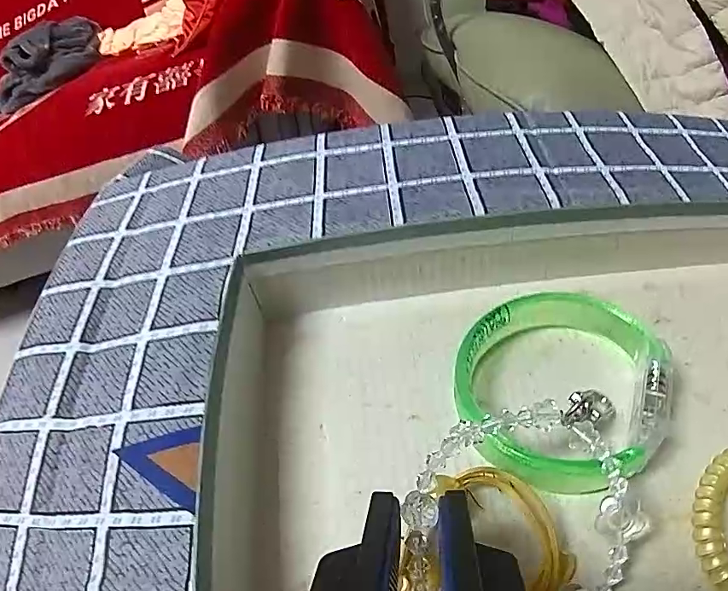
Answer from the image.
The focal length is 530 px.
How much farther from the viewer is point 52,0 than point 496,577?
[1] 1.006 m [2] 1.685 m
1
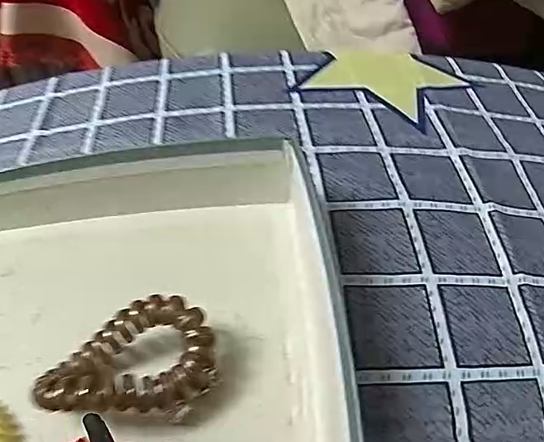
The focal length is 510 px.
How much farther from the viewer is point 529,137 than point 155,228?
[1] 0.006 m [2] 0.014 m [3] 0.030 m [4] 0.065 m
4
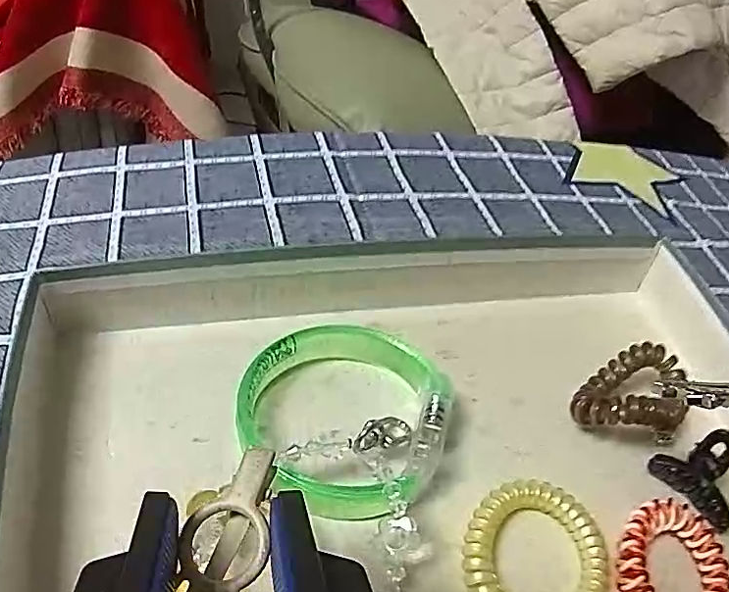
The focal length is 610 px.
How much farther from the viewer is point 291,44 than point 494,113?
[1] 0.100 m [2] 0.421 m [3] 0.205 m
1
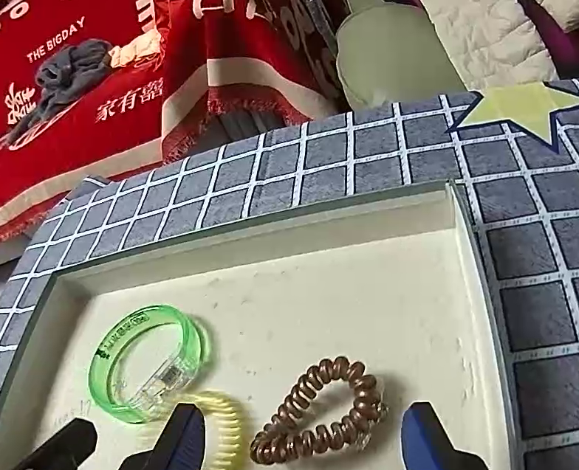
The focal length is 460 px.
How much farther from the viewer is point 430,43 than point 536,285?
[1] 0.099 m [2] 0.151 m [3] 0.232 m [4] 0.355 m
4
